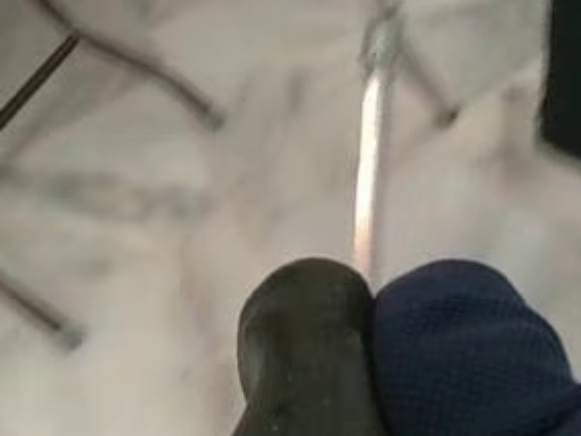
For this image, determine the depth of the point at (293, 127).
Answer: 114.2 cm.
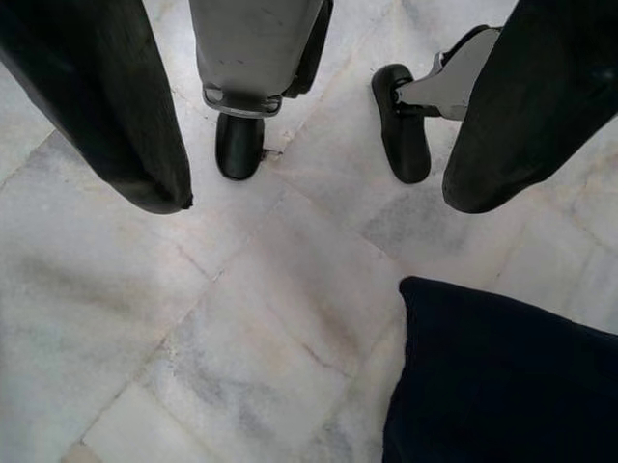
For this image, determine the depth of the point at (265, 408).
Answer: 58.8 cm.
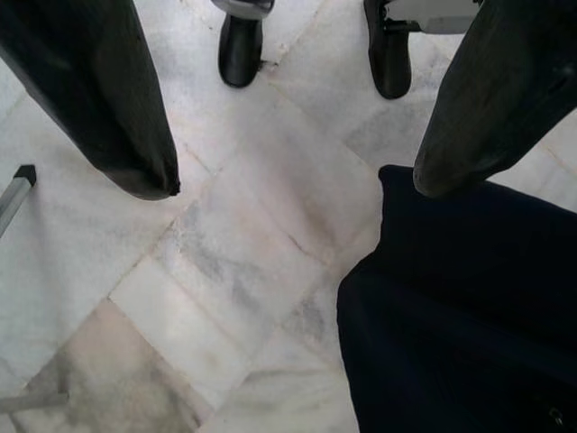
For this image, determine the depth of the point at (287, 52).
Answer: 61.7 cm.
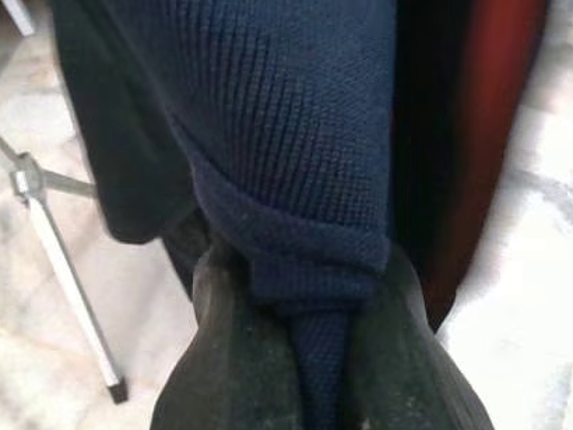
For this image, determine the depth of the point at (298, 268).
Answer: 6.7 cm.
